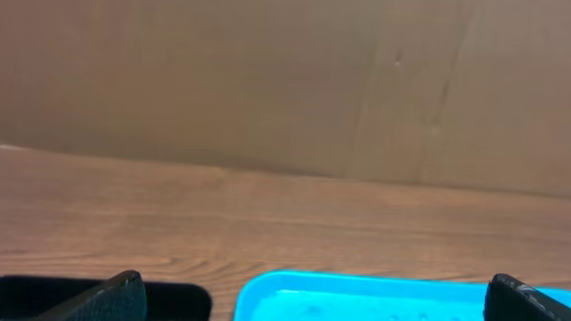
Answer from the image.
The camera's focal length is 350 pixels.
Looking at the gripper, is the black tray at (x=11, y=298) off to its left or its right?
left
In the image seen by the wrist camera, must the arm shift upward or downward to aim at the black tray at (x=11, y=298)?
down
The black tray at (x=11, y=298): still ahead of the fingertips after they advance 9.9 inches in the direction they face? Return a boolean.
False
